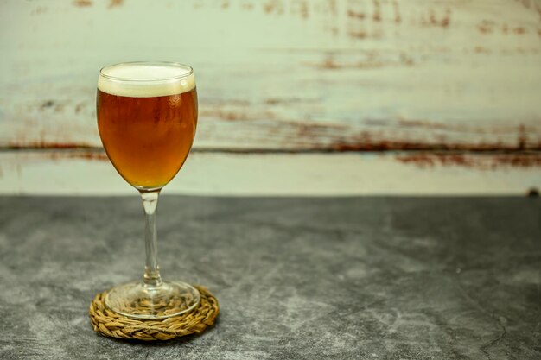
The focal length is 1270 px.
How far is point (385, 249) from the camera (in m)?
1.087
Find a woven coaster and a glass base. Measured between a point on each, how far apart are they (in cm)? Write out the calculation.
Woven coaster: pixel (154, 327), depth ≈ 89.7 cm
Glass base: pixel (152, 300), depth ≈ 93.5 cm
Difference in the image plane ≈ 1.7 cm
Depth difference = 93.5 - 89.7 = 3.8 cm
Straight-line distance = √(difference in the image plane² + depth difference²) = √(1.7² + 3.8²) = 4.2 cm
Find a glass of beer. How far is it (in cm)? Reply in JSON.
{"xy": [148, 164], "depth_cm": 88.6}
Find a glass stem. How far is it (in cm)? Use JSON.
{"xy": [150, 239], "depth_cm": 93.3}
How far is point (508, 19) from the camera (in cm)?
121.9
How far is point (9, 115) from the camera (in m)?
1.240
